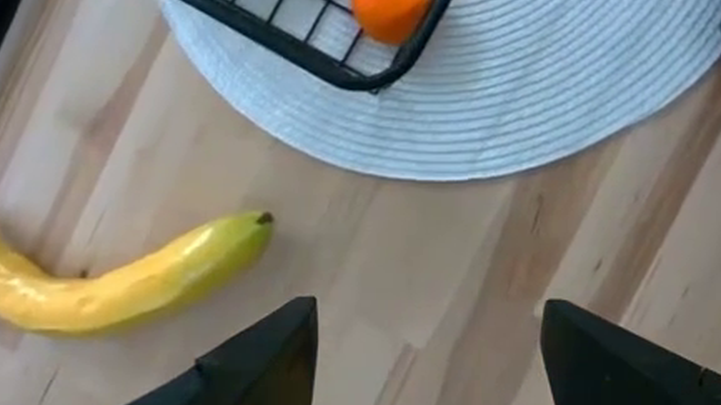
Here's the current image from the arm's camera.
**Question:** What's the camera's distance to the yellow banana near [107, 279] in m? Format: JSON
**Answer:** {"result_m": 0.304}

**Question:** How far is the spot at pixel [608, 179] from me, looking through this camera in m? Format: JSON
**Answer:** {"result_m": 0.292}

**Question:** What's the depth of the spot at pixel [215, 380] in this frame in m? Format: JSON
**Answer:** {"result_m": 0.069}

**Question:** How far does the camera sit from the spot at pixel [62, 239] in m? Format: JSON
**Answer:** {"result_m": 0.340}

**Question:** Which of the spot at pixel [322, 22] and the spot at pixel [298, 380] is at the front, depth-wise? Format: JSON
**Answer:** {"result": "spot at pixel [298, 380]"}

**Question:** For the log: distance between the yellow banana near [107, 279] and the spot at pixel [298, 380] in m? Format: JSON
**Answer:** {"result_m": 0.251}

**Question:** distance the spot at pixel [322, 22] and the spot at pixel [400, 402]
Answer in m. Format: JSON
**Answer:** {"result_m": 0.224}

